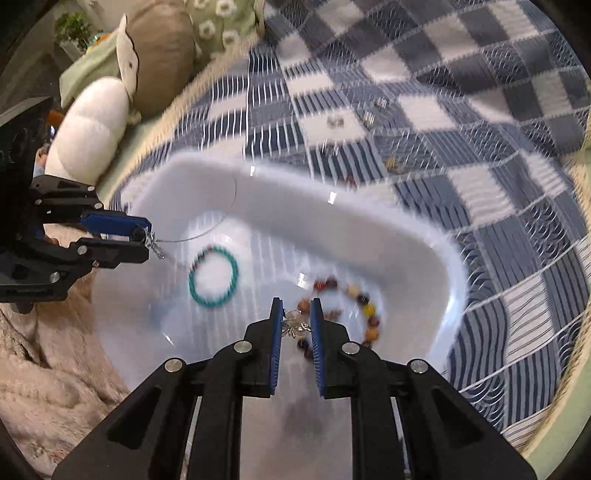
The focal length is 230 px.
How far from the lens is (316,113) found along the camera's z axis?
277 mm

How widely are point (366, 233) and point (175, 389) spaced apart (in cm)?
13.1

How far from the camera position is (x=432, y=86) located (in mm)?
262

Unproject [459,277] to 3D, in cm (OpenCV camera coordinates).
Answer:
(9.3, 1.8, 10.2)

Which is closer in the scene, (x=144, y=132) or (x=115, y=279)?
(x=115, y=279)

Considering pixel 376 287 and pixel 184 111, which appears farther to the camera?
pixel 184 111

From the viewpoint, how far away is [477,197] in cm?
18.2

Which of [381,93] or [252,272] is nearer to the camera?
[252,272]

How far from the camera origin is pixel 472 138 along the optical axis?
0.21m

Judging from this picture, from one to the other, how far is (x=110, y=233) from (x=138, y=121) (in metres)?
0.55

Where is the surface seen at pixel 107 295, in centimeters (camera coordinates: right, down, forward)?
(-19.2, 5.1, 17.2)

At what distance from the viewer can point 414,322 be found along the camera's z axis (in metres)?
0.12

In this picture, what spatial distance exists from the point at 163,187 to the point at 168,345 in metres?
0.17

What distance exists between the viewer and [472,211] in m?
0.18

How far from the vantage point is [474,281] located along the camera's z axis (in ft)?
0.51

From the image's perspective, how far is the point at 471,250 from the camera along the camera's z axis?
16.6cm

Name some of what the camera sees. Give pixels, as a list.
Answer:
- thin silvery chain [192,238]
- small silver charm [296,327]
- multicoloured beaded bracelet [364,307]
- turquoise beaded bracelet [214,281]

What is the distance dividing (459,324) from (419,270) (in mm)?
43
